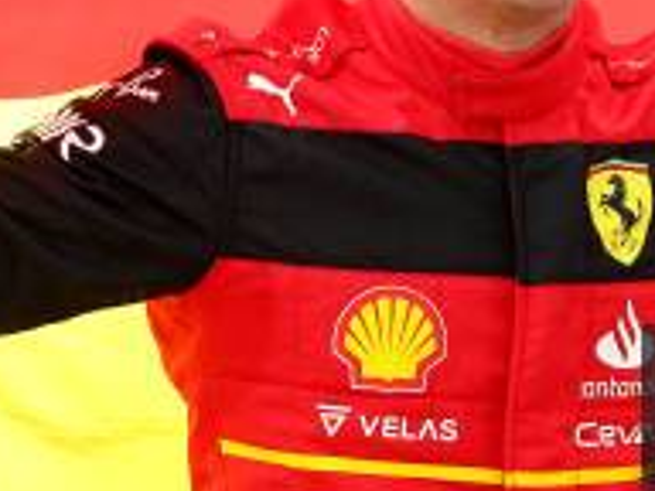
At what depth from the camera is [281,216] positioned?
5.54m

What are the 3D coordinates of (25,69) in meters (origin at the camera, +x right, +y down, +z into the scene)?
(-0.35, -0.20, 7.07)

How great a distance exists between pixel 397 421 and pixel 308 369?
0.09 metres

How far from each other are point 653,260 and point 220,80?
1.46 feet

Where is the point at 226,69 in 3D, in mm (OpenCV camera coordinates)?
(-93, -163, 5608)

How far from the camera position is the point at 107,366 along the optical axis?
719 cm

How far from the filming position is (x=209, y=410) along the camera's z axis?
5.64m

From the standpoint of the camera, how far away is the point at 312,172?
18.1ft

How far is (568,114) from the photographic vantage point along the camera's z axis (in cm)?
566

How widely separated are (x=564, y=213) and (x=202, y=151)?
0.34m

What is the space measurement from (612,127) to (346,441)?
1.44 ft

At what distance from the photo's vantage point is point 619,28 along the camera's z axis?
7252 mm

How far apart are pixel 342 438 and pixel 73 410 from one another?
1728 millimetres

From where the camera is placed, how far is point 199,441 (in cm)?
570

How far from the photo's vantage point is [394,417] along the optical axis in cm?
550

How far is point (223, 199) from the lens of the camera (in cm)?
553

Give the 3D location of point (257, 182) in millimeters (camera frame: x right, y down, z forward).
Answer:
(-64, -58, 5538)

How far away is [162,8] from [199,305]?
142 cm
